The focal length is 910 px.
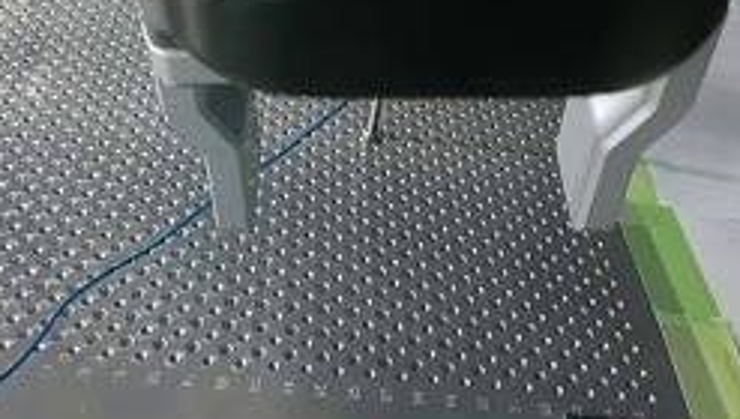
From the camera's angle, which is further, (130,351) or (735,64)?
(735,64)

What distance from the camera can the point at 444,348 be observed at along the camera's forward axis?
591 mm

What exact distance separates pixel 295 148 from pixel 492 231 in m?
0.170

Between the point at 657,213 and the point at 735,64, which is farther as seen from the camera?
the point at 735,64

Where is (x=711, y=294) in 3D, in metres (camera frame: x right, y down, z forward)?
(0.248, 0.062, 0.674)

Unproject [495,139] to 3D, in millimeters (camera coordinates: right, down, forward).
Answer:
(107, -60, 778)

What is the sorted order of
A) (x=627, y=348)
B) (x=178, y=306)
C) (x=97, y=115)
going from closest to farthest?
(x=178, y=306) < (x=627, y=348) < (x=97, y=115)

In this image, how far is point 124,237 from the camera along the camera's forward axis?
2.026 ft

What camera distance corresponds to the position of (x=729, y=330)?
64.8 centimetres

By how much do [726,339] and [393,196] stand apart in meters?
0.255

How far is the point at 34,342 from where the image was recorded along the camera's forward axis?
0.542 m

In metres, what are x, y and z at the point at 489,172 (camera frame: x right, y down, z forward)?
(0.097, -0.030, 0.740)

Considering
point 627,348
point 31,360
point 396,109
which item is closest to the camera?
point 31,360

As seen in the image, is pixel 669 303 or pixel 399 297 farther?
pixel 669 303

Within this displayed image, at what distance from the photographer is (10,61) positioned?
748mm

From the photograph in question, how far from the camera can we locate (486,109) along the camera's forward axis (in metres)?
0.809

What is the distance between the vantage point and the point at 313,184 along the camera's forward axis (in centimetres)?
69.4

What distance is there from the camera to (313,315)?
59.3cm

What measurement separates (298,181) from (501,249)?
16.1 cm

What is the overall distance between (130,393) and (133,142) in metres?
0.236

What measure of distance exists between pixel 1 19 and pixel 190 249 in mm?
330

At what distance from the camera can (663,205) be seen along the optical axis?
2.453 feet

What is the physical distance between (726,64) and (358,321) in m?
0.575
